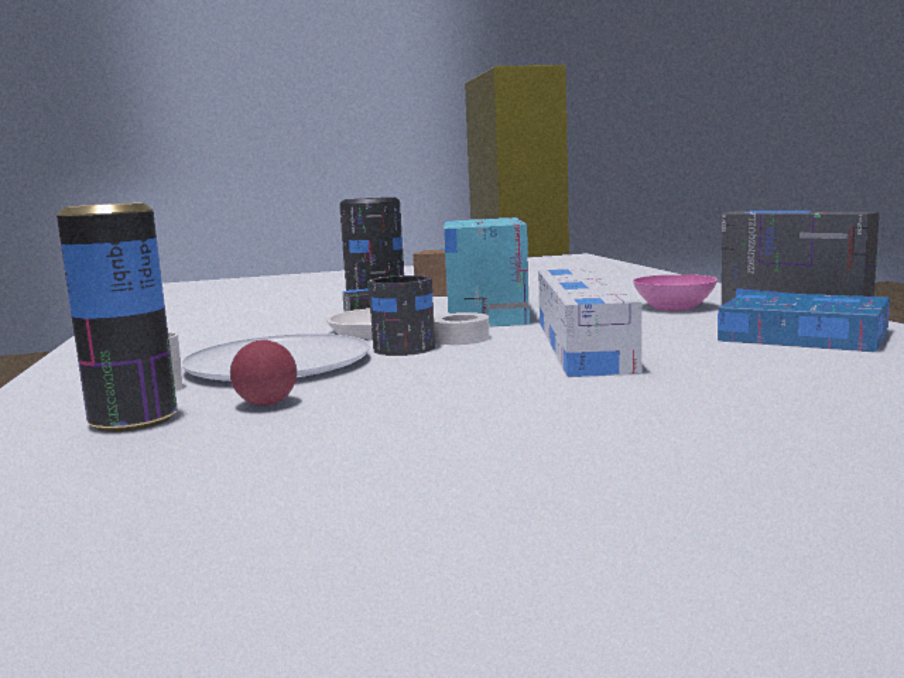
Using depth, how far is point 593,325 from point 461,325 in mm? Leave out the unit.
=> 156
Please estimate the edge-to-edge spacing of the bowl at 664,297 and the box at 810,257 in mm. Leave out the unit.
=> 8
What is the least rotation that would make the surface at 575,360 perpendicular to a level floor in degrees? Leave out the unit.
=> 0
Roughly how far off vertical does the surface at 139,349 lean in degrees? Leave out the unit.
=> 0
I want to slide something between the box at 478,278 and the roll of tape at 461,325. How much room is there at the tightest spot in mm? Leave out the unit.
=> 25
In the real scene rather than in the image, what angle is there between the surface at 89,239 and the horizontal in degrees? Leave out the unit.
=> 90
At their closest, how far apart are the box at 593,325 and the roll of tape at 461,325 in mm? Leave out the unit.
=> 49
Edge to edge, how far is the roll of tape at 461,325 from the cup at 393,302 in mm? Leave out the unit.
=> 6
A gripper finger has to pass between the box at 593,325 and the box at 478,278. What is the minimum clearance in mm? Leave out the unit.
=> 10
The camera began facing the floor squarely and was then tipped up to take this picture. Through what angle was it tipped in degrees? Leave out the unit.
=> 78
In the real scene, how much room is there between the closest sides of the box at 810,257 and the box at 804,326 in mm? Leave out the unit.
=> 12
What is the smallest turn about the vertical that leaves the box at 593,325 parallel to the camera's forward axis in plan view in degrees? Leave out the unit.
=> 1
